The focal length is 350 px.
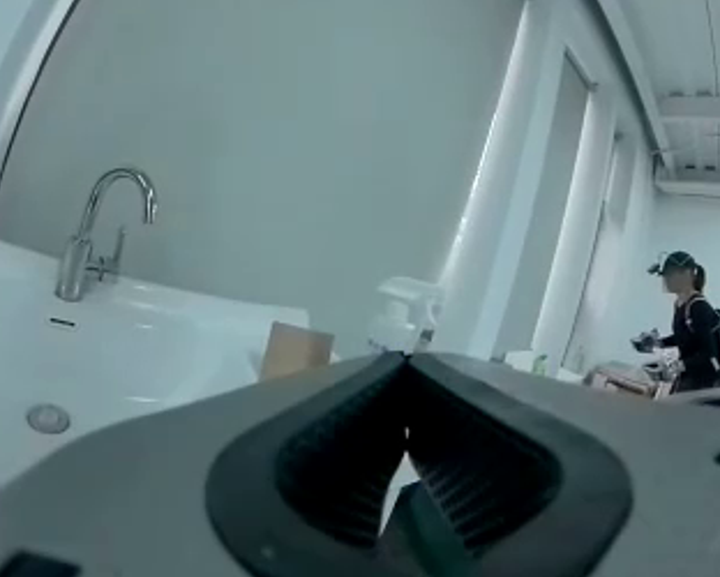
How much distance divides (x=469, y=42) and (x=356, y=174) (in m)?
0.850

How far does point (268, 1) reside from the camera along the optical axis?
2.435 feet

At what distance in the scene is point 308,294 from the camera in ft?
3.742

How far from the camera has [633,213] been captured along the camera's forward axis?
2748 mm

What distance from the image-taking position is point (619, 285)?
2.827 metres

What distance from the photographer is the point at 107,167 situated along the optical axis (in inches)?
27.44

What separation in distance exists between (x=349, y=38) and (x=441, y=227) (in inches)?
33.23

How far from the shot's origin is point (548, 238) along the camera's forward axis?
2115 millimetres

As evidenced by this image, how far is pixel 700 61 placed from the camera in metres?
1.580

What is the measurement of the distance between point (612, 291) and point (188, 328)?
3.268 meters

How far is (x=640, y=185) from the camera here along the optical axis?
2.776 metres

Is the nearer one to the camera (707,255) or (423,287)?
(423,287)

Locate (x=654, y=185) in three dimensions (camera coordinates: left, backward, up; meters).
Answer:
(-3.485, -3.167, 1.026)

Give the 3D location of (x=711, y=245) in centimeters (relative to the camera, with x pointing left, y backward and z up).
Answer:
(-387.2, -278.2, 20.8)

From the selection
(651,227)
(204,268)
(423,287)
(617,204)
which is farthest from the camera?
(651,227)

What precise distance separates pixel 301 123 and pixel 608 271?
3.014 metres

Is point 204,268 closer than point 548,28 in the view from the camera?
Yes

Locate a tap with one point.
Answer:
(72,266)
